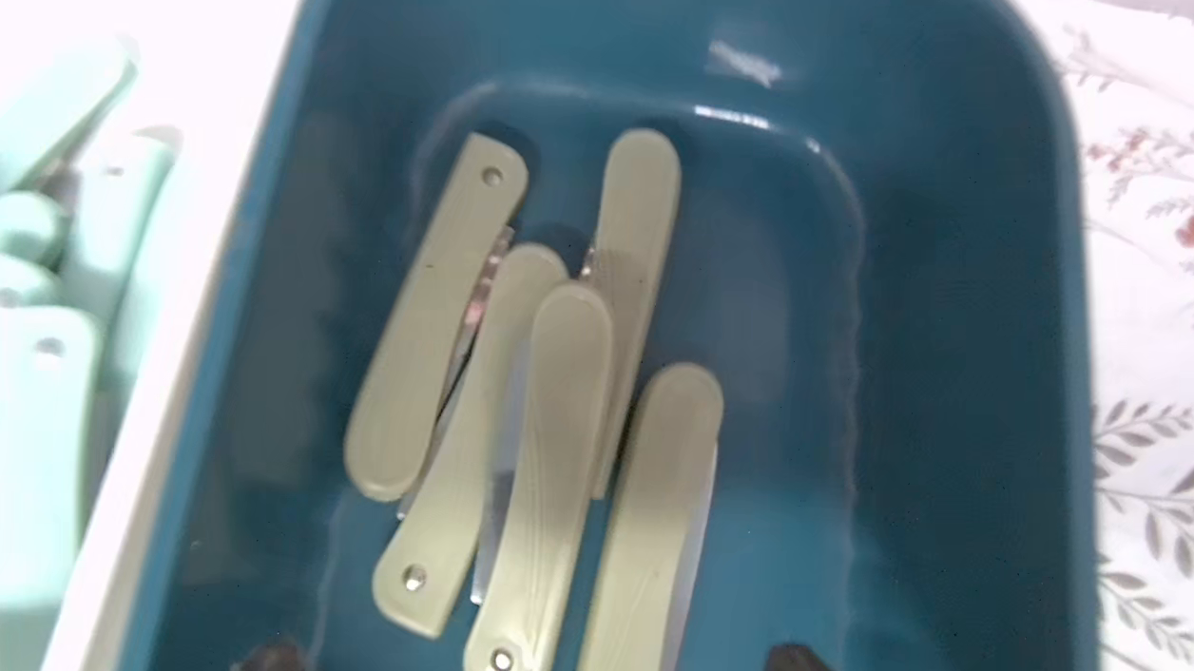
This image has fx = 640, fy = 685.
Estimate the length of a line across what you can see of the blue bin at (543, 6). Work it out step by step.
Real size ≈ 16.7 cm
Edges: (196, 384), (1087, 380)
Apparent size = √((1087 − 196)² + (384 − 380)²) = 891 px
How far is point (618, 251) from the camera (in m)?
0.183
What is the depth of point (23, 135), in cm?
18.8
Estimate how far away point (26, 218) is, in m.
0.177
